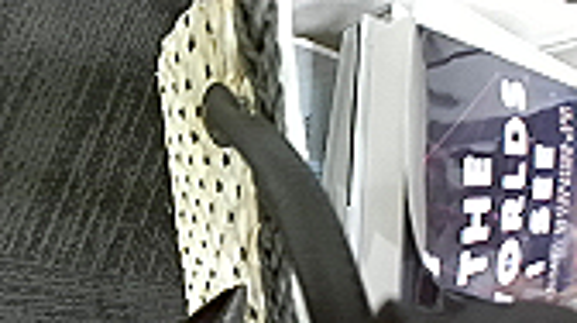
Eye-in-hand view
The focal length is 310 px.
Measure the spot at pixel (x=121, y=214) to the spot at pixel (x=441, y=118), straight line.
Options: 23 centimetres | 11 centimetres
23 centimetres

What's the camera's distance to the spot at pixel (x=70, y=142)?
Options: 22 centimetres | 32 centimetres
22 centimetres

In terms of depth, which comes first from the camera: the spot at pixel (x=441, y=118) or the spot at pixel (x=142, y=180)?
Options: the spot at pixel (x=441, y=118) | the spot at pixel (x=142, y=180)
the spot at pixel (x=441, y=118)

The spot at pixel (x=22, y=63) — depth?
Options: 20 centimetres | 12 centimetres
20 centimetres

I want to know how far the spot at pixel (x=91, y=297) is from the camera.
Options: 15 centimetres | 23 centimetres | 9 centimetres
23 centimetres

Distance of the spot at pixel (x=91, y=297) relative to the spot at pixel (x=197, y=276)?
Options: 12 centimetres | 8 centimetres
8 centimetres

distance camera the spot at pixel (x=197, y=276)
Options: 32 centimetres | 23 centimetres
23 centimetres

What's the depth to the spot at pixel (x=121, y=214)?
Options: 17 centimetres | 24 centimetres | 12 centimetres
24 centimetres

